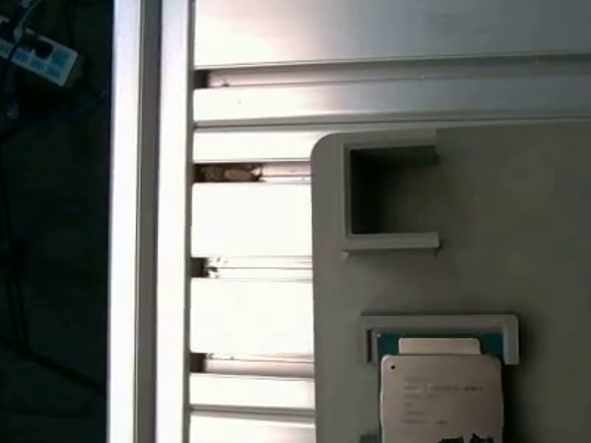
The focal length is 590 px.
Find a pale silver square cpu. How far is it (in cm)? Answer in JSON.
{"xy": [438, 399], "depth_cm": 20.3}
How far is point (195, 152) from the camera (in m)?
0.249
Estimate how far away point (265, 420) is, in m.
0.233
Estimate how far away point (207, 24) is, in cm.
25.0
